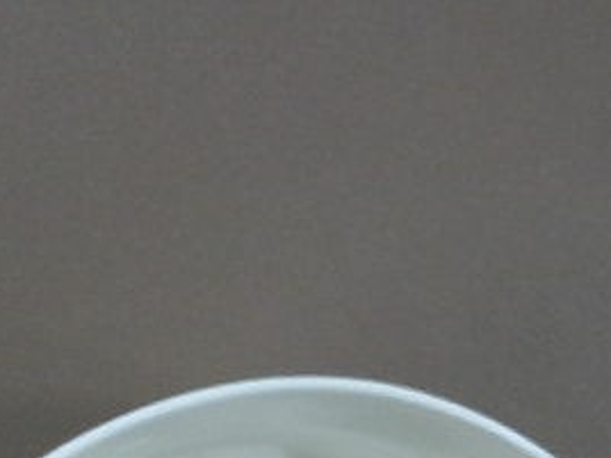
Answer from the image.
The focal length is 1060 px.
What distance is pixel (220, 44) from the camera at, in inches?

7.3 in

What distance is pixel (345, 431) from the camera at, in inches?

6.1 in

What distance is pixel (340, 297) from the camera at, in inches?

7.1 in

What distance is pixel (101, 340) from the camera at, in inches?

6.8 in

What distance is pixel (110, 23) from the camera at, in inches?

7.2 in

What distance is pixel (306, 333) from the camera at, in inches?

7.1 in

